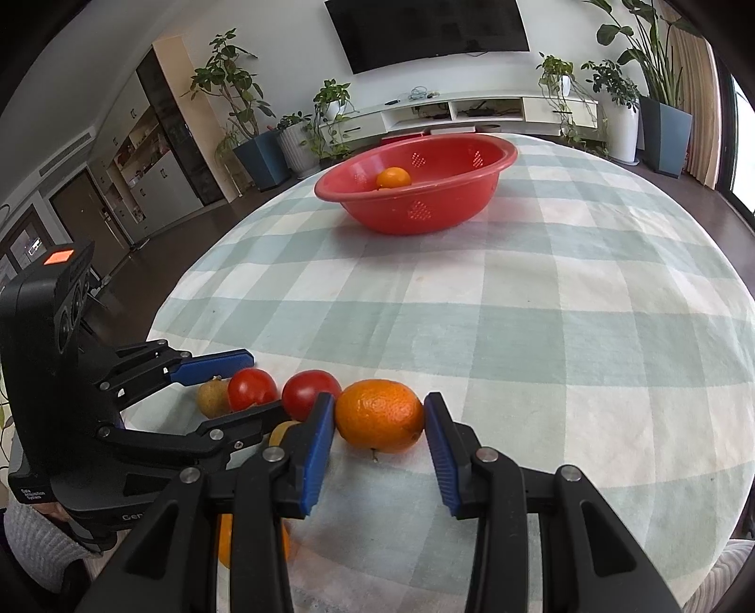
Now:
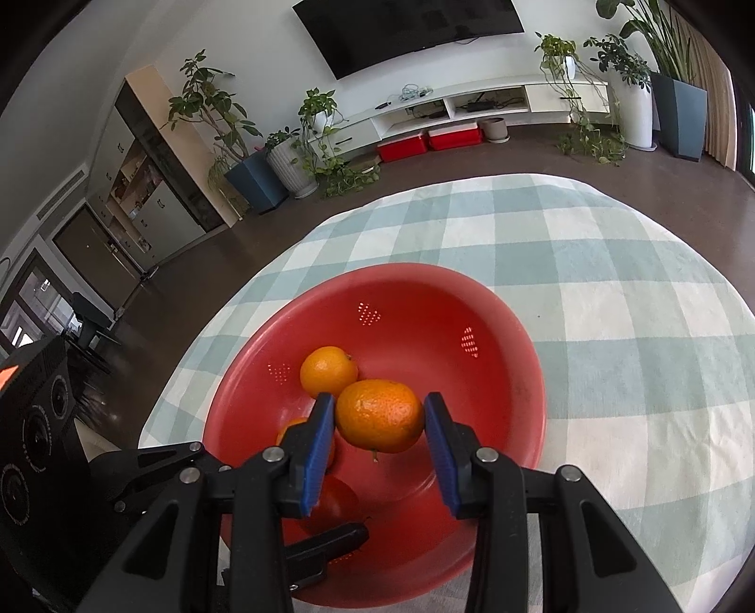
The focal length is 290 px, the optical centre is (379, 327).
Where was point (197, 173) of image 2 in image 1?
[205, 146]
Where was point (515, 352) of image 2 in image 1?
[503, 144]
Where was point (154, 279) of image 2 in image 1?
[143, 251]
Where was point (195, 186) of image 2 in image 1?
[201, 158]
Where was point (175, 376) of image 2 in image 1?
[228, 235]
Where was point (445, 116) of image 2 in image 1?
[447, 117]
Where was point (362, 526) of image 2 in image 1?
moved
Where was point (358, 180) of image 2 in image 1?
hidden
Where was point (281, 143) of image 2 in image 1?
[293, 125]
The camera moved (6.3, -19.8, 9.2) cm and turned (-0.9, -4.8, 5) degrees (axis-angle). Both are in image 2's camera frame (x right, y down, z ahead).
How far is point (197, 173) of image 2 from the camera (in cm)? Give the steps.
Same point in image 1: (205, 146)
Lens distortion: too large to triangulate
Depth ~ 212.3 cm
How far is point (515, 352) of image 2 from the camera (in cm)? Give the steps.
Same point in image 1: (503, 144)
Lens distortion: too large to triangulate
Depth ~ 11.1 cm
